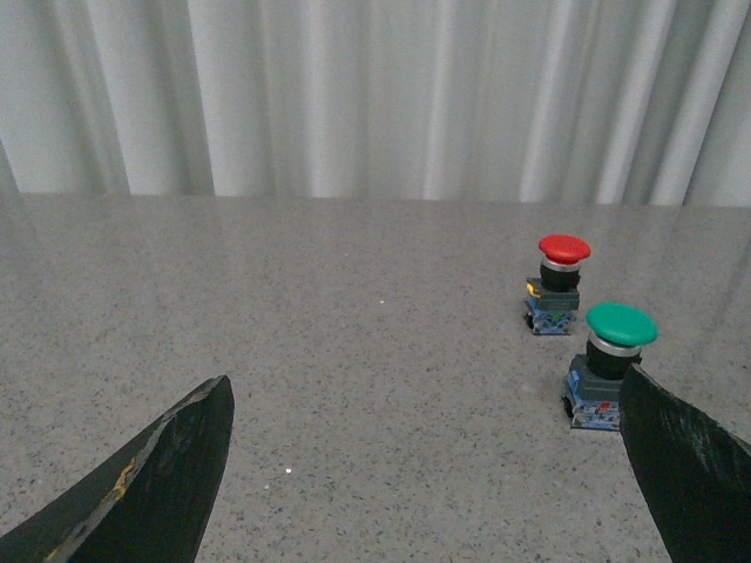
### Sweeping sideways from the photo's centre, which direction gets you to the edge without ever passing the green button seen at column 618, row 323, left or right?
left

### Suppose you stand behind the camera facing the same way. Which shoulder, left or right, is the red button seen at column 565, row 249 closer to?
right

